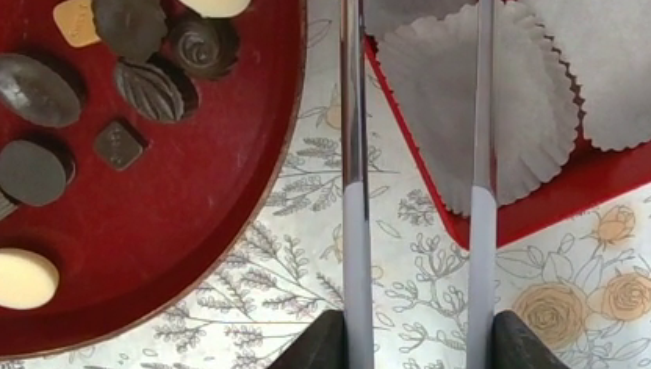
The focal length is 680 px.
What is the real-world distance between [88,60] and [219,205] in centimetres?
8.0

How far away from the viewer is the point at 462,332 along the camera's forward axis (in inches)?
13.00

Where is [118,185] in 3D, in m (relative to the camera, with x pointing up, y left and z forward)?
(-0.001, 0.091, 0.318)

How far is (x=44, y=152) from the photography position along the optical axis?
0.990 ft

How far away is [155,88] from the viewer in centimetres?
29.0

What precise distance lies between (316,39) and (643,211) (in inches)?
6.73

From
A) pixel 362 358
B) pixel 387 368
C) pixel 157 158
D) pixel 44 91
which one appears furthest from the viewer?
pixel 387 368

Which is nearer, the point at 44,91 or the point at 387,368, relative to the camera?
the point at 44,91

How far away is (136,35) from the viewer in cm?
28.0

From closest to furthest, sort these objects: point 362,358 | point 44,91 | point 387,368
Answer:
point 362,358, point 44,91, point 387,368

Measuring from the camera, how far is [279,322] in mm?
337

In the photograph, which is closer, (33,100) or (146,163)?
(33,100)

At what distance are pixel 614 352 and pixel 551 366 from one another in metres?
0.260

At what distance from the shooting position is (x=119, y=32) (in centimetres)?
28.1

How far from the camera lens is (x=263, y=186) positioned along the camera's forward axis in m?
0.292

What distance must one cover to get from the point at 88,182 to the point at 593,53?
22.7 centimetres

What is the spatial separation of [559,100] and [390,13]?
78mm

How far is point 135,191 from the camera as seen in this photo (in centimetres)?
31.9

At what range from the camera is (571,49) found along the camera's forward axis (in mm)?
267

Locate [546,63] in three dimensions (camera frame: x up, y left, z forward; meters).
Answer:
(0.049, -0.090, 0.270)

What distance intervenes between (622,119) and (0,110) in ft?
0.867

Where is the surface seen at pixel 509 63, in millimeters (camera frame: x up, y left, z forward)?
(51, -77, 280)

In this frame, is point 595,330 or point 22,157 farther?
point 595,330
